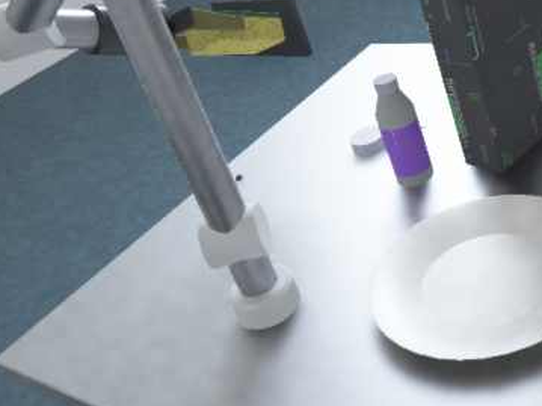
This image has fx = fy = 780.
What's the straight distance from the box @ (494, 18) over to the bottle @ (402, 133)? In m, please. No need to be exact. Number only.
0.18
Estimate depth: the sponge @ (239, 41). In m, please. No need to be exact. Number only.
0.98
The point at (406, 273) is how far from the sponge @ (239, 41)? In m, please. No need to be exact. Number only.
0.37
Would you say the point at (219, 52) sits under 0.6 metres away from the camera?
no
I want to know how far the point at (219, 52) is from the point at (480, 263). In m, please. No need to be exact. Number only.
0.45
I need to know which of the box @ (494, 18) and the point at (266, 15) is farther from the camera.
point at (266, 15)
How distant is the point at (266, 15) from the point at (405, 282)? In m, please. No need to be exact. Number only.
0.41
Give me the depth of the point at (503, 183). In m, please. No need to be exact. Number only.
0.89
